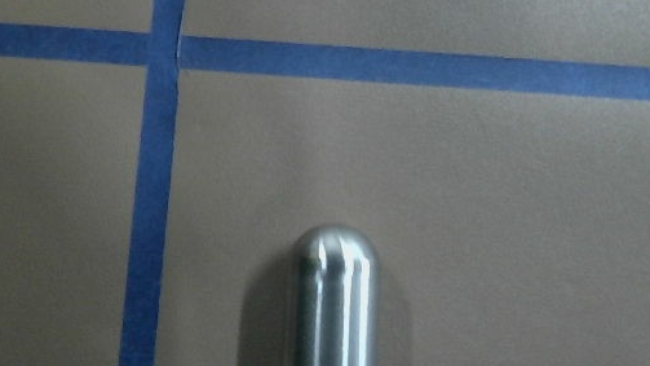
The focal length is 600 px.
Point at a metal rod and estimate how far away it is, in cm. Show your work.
Pixel: (332, 330)
Edge pixels: (288, 343), (374, 347)
Span in the image = sqrt((374 - 288)^2 + (347 - 343)^2) = 86 px
True span: about 2.2 cm
Distance = focal length * true span / span in the image = 600 * 2.2 / 86 = 15.3 cm
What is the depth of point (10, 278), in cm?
16.7
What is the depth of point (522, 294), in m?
0.17
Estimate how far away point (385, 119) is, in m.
0.17
